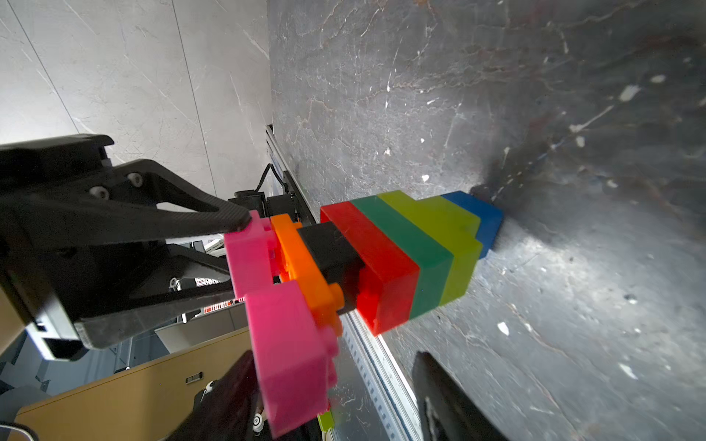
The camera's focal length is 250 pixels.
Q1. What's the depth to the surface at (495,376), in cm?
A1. Around 17.8 cm.

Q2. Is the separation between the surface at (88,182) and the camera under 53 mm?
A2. No.

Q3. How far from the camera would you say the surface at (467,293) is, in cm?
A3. I'd estimate 18.8 cm.

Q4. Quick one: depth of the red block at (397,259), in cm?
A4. The red block at (397,259) sits about 11.9 cm away.

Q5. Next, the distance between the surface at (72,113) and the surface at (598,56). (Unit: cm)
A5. They're about 83.4 cm apart.

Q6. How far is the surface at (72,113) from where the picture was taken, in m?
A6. 0.541 m or so.

